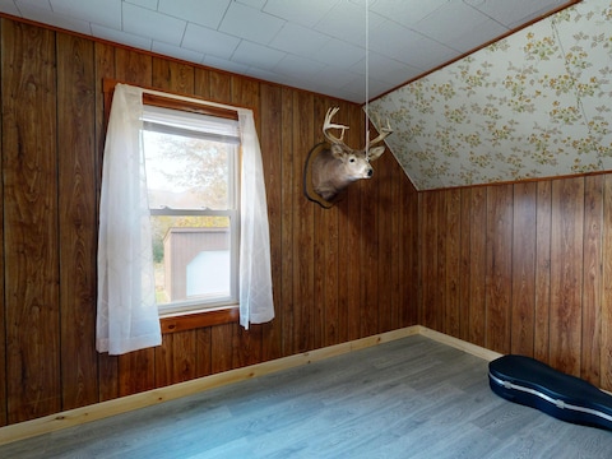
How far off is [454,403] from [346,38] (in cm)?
253

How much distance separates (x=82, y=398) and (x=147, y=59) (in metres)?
2.24

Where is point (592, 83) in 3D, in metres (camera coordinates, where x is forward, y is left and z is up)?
(1.69, -1.66, 0.84)

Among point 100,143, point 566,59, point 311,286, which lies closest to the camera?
point 566,59

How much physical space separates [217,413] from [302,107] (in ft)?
7.98

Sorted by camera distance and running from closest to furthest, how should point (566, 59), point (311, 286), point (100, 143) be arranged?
point (566, 59) → point (100, 143) → point (311, 286)

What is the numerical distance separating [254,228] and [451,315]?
219cm

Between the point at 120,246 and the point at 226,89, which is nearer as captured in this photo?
the point at 120,246

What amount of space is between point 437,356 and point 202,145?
8.97ft

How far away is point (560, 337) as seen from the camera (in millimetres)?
2289

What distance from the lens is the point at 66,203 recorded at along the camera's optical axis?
6.70ft

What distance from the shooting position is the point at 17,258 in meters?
1.94

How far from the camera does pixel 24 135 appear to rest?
76.8 inches

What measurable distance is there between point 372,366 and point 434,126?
215cm

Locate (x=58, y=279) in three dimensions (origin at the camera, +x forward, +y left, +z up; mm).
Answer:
(2023, 1485, -305)

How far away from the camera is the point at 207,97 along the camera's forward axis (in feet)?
7.83

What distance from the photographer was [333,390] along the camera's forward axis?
235 centimetres

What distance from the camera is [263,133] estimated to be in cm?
260

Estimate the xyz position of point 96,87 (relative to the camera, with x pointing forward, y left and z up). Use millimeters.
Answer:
(2096, 1311, 898)

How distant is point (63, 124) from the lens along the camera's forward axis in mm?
2027

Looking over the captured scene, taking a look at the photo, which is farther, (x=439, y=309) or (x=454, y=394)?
(x=439, y=309)

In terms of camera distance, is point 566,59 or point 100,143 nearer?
point 566,59

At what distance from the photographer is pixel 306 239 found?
110 inches
